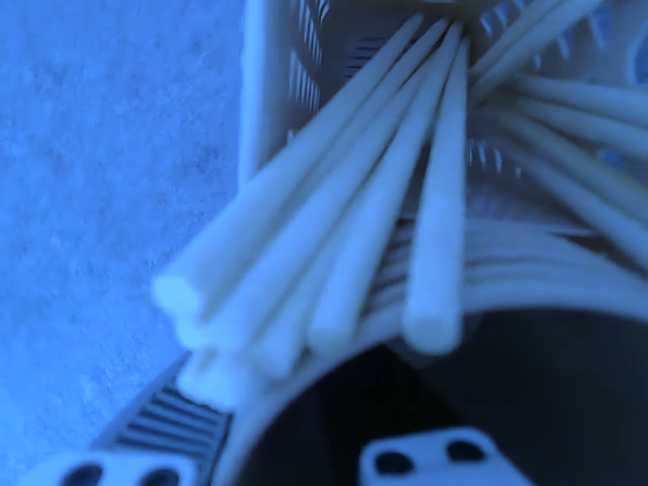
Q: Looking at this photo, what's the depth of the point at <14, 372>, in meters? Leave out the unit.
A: 0.321
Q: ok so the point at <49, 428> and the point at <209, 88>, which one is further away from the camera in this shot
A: point at <49, 428>
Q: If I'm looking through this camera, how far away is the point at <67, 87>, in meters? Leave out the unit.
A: 0.264
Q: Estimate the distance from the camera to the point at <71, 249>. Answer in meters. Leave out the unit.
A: 0.286
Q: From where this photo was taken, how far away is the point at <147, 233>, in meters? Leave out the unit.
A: 0.276
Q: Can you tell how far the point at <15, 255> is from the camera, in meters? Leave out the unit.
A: 0.296
